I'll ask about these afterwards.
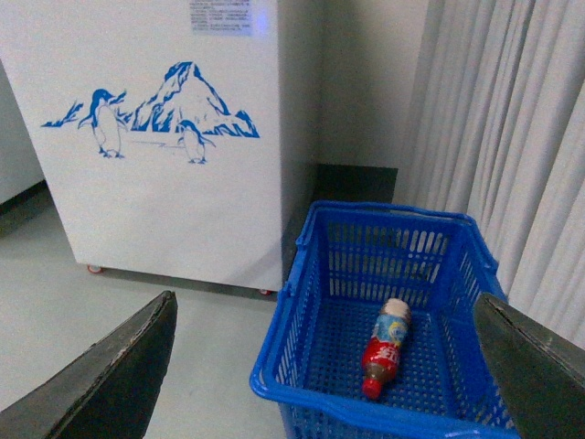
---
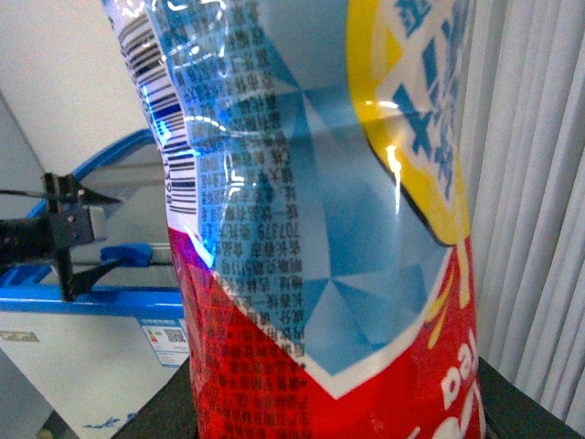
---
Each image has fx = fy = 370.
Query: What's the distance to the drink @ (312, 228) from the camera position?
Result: Approximately 2.3 inches.
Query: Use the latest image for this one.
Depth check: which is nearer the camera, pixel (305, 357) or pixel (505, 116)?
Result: Pixel (305, 357).
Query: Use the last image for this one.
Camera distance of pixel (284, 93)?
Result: Approximately 2.2 inches.
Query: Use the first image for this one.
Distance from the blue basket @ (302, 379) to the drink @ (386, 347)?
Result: Approximately 6.2 inches.
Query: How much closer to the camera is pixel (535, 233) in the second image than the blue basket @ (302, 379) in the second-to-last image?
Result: 7.0 inches.
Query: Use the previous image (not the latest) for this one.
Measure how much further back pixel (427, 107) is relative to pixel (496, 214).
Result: Approximately 17.6 inches.
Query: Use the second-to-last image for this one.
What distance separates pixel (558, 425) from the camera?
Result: Approximately 2.9 inches.
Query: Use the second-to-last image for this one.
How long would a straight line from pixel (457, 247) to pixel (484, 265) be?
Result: Approximately 6.5 inches.
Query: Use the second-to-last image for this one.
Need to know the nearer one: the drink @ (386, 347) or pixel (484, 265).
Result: Pixel (484, 265).
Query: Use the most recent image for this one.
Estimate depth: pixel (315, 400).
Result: Approximately 2.3 inches.
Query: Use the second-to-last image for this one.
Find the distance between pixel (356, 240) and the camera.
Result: Approximately 28.7 inches.
